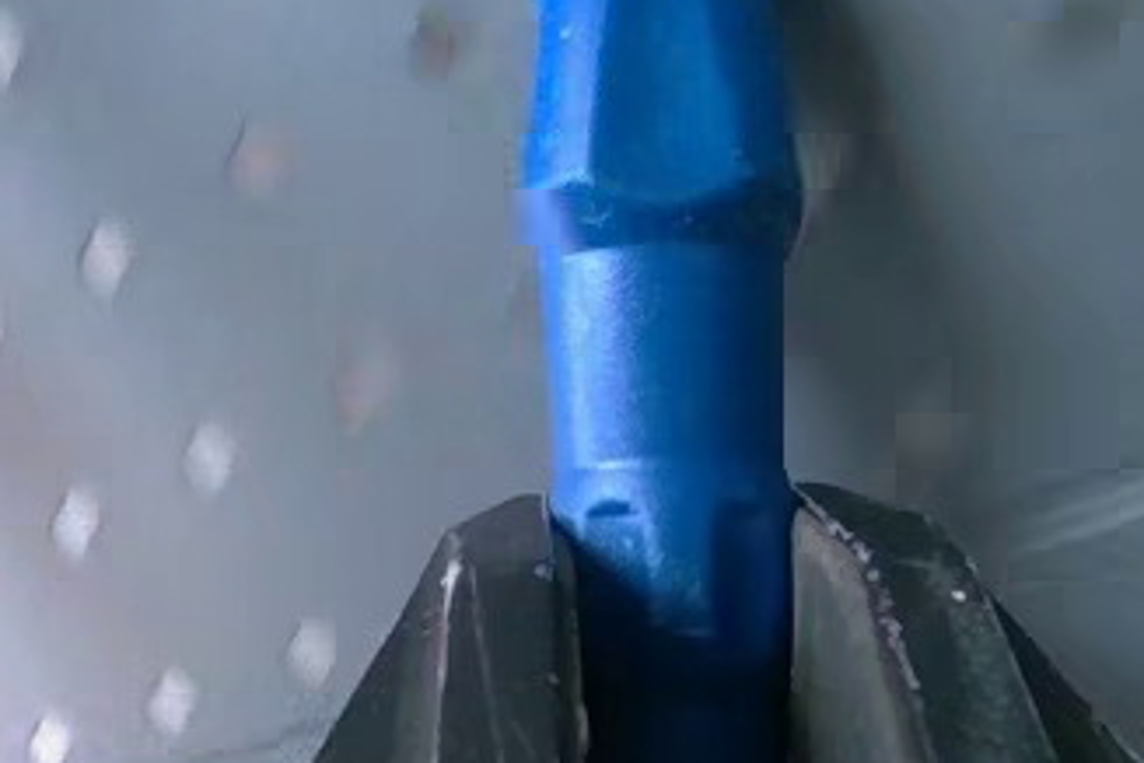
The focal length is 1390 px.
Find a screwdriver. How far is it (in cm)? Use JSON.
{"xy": [655, 176], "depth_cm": 9.0}
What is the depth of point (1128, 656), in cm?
11.3
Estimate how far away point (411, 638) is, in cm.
8.1
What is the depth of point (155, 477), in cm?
14.4
